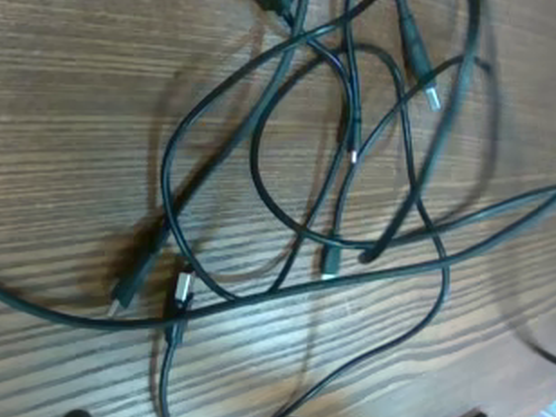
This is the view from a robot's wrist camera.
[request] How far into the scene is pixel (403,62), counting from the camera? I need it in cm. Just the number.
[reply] 31.1
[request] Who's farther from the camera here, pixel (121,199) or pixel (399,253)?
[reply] pixel (399,253)
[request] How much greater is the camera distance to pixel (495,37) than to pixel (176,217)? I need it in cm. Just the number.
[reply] 13.6
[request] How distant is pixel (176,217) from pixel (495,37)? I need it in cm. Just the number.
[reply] 23.7
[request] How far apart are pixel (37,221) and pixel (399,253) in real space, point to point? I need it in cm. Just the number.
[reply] 23.4
